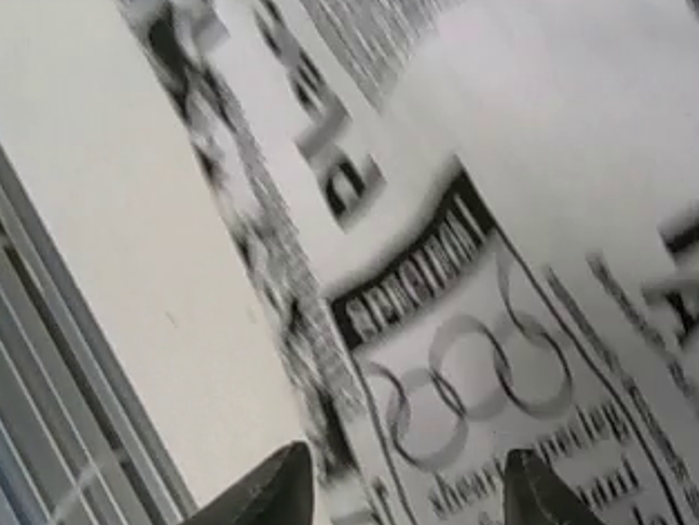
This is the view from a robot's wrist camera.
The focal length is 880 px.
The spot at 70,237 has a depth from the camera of 32.1 centimetres.
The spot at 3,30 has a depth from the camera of 32.7 centimetres.
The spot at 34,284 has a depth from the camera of 34.5 centimetres.
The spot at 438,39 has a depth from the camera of 20.6 centimetres.
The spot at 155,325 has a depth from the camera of 29.7 centimetres.
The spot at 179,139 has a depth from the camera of 27.5 centimetres.
